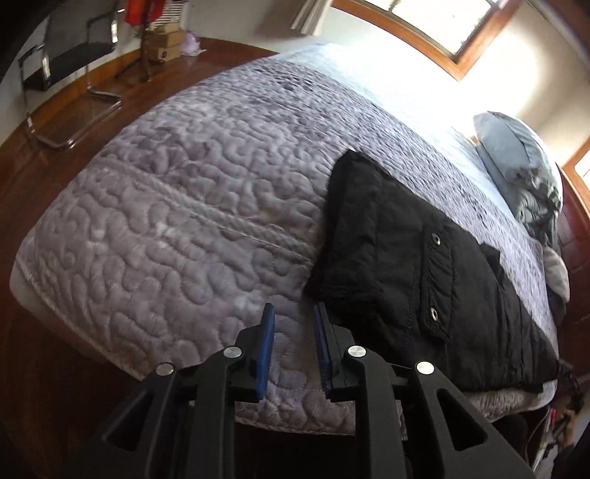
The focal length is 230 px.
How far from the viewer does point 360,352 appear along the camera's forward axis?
2.95 inches

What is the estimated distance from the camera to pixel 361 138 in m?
0.358

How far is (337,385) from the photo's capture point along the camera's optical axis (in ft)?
0.205

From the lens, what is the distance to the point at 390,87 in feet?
2.744

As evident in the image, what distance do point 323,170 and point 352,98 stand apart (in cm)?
40.6

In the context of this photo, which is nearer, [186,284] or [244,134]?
[186,284]

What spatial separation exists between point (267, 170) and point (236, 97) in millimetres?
184

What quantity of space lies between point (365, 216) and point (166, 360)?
18.7 centimetres

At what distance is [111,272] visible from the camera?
0.130 meters

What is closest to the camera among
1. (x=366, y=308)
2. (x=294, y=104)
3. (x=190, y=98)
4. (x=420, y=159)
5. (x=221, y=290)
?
(x=366, y=308)

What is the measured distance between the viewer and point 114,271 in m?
0.131

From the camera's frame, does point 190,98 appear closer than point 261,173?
No

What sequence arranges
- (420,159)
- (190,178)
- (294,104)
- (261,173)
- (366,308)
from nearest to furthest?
(366,308) → (190,178) → (261,173) → (294,104) → (420,159)

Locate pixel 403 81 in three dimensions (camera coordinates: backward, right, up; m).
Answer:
(-1.375, 0.940, 1.466)

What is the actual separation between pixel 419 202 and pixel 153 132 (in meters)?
0.301

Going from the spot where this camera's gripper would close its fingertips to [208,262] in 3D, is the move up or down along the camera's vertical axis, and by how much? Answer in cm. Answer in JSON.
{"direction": "up", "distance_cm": 2.6}

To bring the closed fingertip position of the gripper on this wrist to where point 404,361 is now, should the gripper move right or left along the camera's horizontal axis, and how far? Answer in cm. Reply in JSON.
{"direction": "right", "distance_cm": 7.0}

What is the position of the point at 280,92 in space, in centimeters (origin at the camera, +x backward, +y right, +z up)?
(-34.5, -2.6, 29.5)

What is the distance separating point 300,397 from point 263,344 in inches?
3.72

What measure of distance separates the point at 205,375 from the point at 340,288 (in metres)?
0.105

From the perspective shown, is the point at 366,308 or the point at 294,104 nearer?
the point at 366,308

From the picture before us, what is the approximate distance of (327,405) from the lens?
143mm

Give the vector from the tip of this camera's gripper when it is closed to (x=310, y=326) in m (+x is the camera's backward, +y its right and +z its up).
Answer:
(-0.040, 0.012, -0.025)

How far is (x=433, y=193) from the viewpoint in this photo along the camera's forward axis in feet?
1.215

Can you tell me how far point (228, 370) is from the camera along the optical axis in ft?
0.218

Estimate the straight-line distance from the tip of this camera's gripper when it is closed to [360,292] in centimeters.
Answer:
4.5

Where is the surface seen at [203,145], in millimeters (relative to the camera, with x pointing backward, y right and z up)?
(-205, -96, 111)
